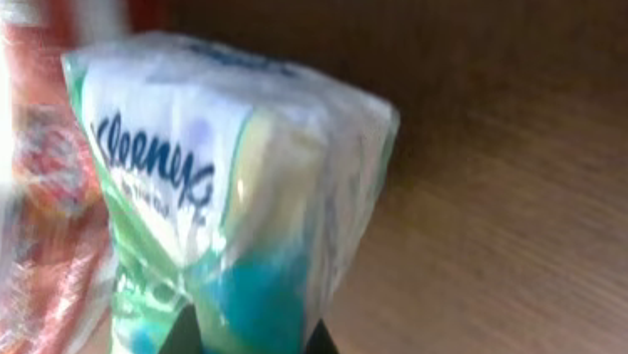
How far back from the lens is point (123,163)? about 8.6 centimetres
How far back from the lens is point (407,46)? about 9.8 centimetres
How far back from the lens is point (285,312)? about 7.5 centimetres
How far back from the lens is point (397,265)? about 11.8 centimetres
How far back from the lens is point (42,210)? about 12.9 centimetres
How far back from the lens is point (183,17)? about 12.3 centimetres
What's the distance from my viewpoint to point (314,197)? about 7.5 centimetres
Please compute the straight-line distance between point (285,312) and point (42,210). about 8.4 centimetres
